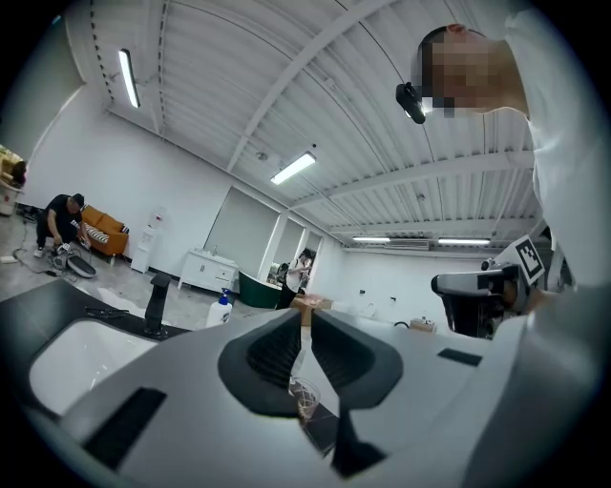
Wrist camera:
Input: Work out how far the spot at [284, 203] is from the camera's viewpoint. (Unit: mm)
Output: 3986 mm
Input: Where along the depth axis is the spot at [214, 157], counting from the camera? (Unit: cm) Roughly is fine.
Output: 275 cm
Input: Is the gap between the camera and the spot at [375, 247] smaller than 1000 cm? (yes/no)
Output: yes
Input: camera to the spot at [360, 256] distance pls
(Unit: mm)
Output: 5481 mm
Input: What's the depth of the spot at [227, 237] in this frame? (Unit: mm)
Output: 3375 mm
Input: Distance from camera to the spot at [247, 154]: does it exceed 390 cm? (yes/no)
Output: no
